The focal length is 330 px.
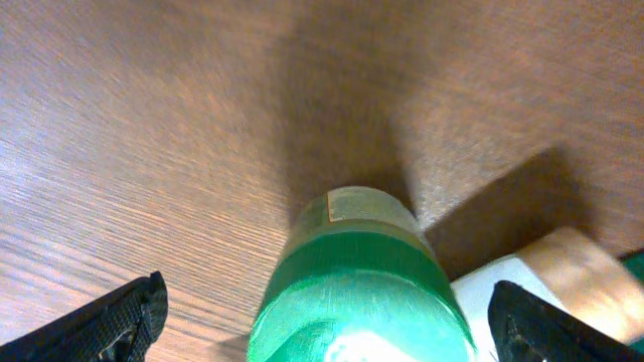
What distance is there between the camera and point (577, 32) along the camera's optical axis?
146 mm

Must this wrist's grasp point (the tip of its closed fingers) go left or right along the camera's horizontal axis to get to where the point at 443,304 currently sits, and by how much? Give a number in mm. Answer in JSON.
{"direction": "right", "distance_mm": 34}

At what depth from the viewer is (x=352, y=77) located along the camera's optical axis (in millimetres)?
160

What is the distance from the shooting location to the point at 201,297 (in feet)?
0.64

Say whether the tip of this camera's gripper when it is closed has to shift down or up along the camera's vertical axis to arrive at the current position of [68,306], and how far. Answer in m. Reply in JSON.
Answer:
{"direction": "down", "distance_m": 0.046}

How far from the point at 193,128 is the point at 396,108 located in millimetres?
106

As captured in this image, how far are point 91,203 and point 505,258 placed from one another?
0.731 feet

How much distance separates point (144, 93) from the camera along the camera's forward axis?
0.17 meters

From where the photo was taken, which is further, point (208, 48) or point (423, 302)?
point (208, 48)

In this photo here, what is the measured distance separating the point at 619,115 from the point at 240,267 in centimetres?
20.7

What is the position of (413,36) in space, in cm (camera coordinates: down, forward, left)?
(-6.7, 15.3, -4.4)

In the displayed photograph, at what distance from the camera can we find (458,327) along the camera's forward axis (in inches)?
3.47

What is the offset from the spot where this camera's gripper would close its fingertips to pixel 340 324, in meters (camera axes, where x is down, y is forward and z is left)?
(0.005, -0.006, -0.006)

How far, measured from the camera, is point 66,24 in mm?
166

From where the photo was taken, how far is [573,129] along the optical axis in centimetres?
15.6

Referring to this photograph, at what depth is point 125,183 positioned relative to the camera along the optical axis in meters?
0.18

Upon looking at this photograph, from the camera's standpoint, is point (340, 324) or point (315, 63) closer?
point (340, 324)

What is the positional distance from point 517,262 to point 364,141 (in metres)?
0.09

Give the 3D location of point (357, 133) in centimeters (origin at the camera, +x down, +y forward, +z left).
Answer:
(-2.4, 16.5, -2.0)

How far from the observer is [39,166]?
18.6 centimetres

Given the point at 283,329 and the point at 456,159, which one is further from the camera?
the point at 456,159

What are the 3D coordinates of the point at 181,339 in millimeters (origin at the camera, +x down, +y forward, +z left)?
(100, 203, 86)

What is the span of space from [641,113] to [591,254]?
7.6cm

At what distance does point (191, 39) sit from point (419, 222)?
0.491 ft

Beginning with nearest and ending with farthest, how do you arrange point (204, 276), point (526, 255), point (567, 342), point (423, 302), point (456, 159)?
point (567, 342)
point (423, 302)
point (526, 255)
point (456, 159)
point (204, 276)

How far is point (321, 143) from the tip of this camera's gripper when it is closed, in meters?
0.09

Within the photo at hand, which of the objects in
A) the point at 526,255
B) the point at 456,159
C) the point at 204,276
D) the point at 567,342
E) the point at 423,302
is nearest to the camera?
the point at 567,342
